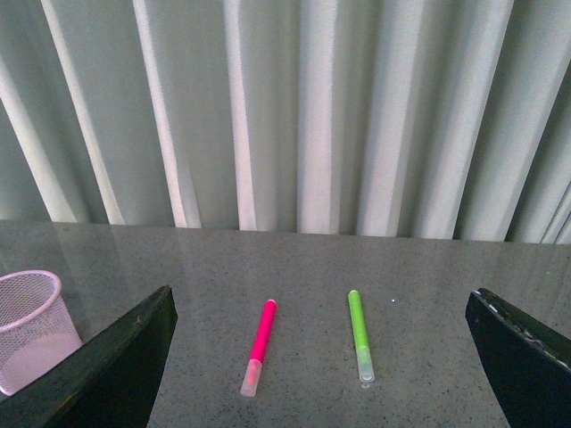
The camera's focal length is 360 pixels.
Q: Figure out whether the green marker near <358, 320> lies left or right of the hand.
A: Right
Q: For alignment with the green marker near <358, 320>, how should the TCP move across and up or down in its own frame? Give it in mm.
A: Right: 81 mm, down: 262 mm
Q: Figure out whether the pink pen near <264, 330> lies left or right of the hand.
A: Left
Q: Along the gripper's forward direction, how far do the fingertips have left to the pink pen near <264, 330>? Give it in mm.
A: 228 mm
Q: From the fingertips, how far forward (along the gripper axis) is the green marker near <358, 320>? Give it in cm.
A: 24.4 cm
